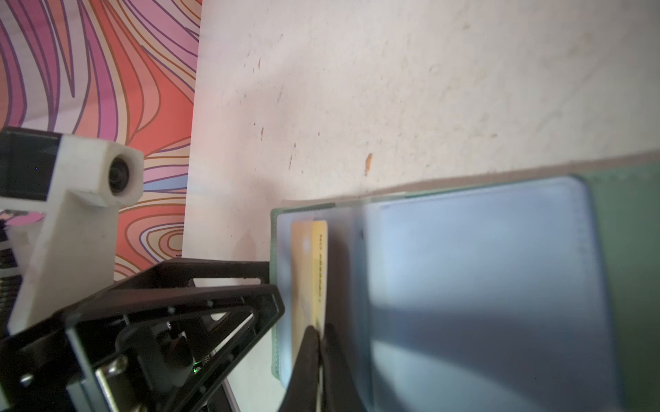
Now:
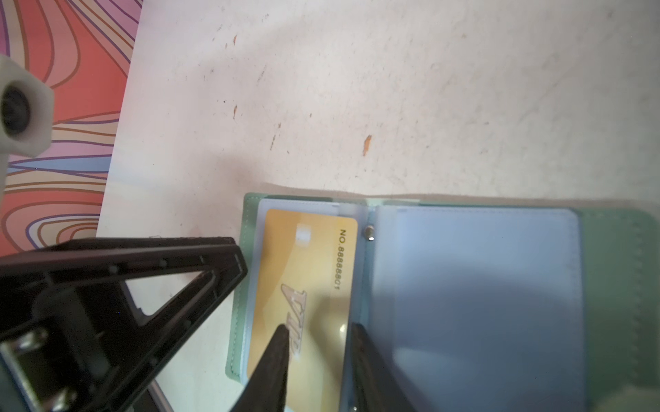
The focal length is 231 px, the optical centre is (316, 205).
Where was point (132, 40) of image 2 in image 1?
[194, 72]
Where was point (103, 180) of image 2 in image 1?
[184, 194]
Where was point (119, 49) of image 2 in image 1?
[186, 83]
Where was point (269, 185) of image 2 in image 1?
[289, 201]
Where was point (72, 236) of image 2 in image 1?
[168, 241]
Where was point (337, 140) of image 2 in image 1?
[342, 159]
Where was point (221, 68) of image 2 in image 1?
[251, 92]
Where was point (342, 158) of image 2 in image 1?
[346, 178]
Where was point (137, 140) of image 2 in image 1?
[202, 161]
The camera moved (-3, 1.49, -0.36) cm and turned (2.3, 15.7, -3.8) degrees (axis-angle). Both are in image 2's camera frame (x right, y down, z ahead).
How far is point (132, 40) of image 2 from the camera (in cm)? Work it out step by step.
Match in image 1: (194, 72)
Lens distortion: small, but non-square pixels can throw off triangulation
Depth by eye: about 41.4 cm
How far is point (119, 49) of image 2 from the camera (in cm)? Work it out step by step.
Match in image 1: (186, 83)
Lens distortion: small, but non-square pixels can throw off triangulation
Depth by eye: about 40.3 cm
